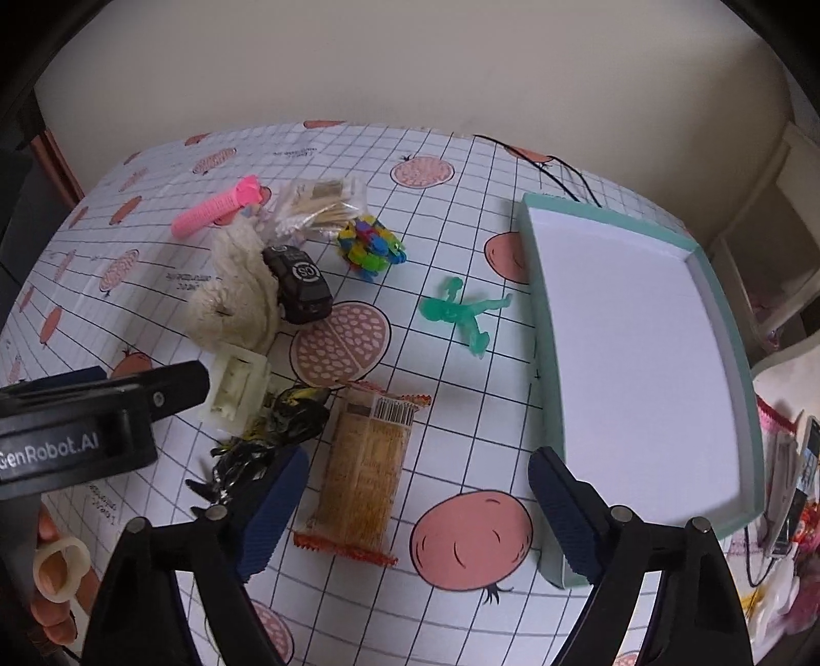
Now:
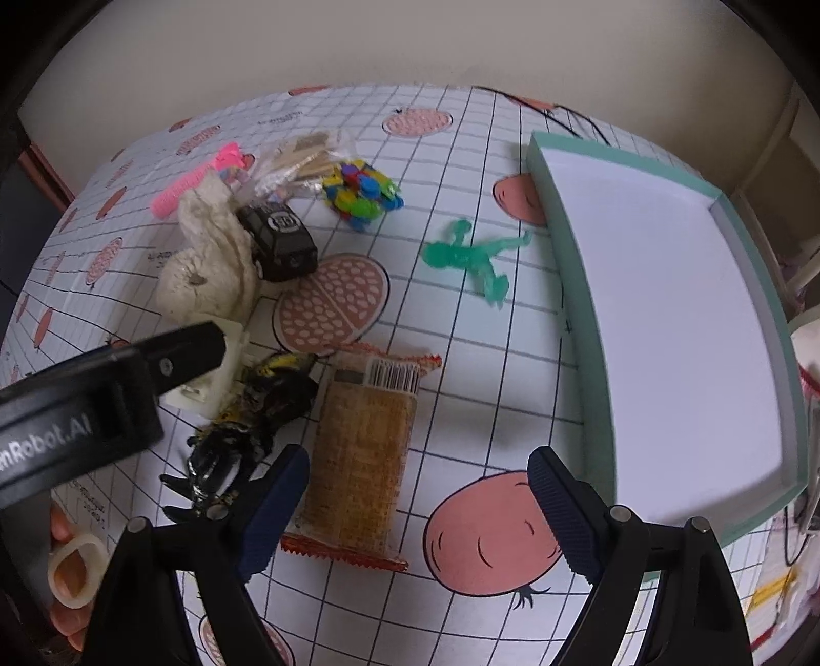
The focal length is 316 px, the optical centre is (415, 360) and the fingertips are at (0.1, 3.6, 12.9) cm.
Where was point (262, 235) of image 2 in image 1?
[286, 280]
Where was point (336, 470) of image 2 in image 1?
[345, 481]
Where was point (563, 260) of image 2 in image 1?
[538, 316]
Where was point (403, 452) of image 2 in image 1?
[398, 471]
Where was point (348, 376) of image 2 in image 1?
[358, 409]
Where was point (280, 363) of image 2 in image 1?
[302, 395]
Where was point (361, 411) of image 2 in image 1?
[367, 437]
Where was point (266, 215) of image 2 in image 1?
[290, 263]
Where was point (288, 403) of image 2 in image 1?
[307, 427]
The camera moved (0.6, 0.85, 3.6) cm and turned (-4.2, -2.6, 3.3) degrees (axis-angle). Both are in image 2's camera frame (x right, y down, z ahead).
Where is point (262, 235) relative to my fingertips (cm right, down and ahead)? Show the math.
Same point in image 1: (286, 280)
Lens distortion: too large to triangulate
Depth by eye ≈ 14.0 cm
Right of the camera ≈ -7.9 cm
Down from the camera ≈ -6.5 cm
From the fingertips = (right, down, depth) - fingertips = (-7.9, -6.5, 14.0) - (0.1, 3.6, 12.9) = (-8.0, -10.1, 1.1) cm
Would the fingertips close on that exact spot? no
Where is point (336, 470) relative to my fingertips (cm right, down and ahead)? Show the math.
Same point in image 1: (345, 481)
Lens distortion: small
With the camera's turn undone = (345, 481) rotated by (4.2, 2.6, -3.3) degrees = (368, 458)
Parallax in x = 368 - 336 = 32 px
Pixels from centre = 368 - 415 = -47 px
Depth = (focal length × move right - pixels from centre × move ahead) / parallax = (316 × 0.6 - (-47) × 3.6) / 32 = (189.6 - (-169.2)) / 32 = 358.8 / 32 = 11.2 cm
Right of the camera ≈ -3.0 cm
Down from the camera ≈ 4.2 cm
From the fingertips = (right, down, depth) - fingertips = (-3.0, 4.2, 11.2) - (0.1, 3.6, 12.9) = (-3.1, 0.6, -1.7) cm
Would the fingertips close on that exact spot? maybe
